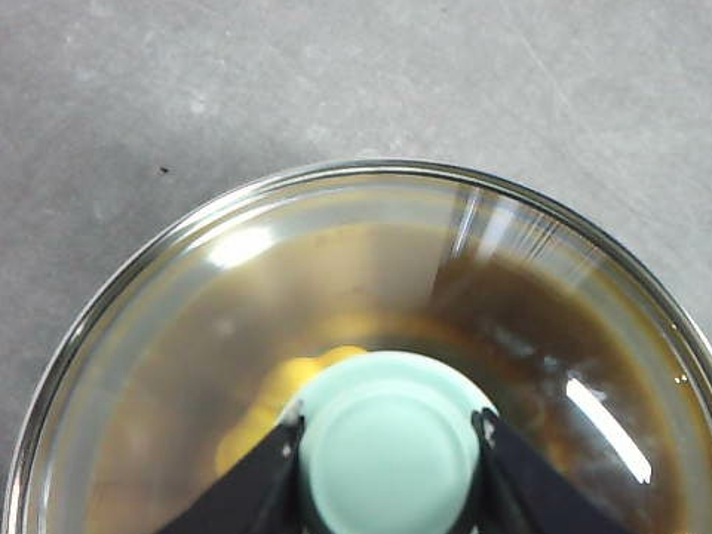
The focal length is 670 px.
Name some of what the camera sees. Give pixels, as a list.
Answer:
- glass (540,316)

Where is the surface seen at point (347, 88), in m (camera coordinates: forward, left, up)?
(0.350, 0.004, 0.093)

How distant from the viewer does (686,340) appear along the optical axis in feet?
0.506

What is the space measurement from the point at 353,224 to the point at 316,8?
238 mm

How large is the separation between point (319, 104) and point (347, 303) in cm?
20.1

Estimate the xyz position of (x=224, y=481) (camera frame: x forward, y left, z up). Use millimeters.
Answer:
(97, 19, -31)

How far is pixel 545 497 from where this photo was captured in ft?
0.286

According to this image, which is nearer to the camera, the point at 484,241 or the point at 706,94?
the point at 484,241

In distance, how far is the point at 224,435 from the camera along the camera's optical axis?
16.3 centimetres

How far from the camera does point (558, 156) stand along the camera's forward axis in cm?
33.2

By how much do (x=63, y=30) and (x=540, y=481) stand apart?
1.200 ft

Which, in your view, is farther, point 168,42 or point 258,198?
point 168,42

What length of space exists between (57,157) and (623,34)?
0.977 feet

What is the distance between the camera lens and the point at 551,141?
0.335 m

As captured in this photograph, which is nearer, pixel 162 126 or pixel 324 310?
pixel 324 310

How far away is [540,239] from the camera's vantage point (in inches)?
6.48

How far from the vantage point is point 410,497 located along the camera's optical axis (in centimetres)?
10.0

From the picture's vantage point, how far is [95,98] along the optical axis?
0.354 m
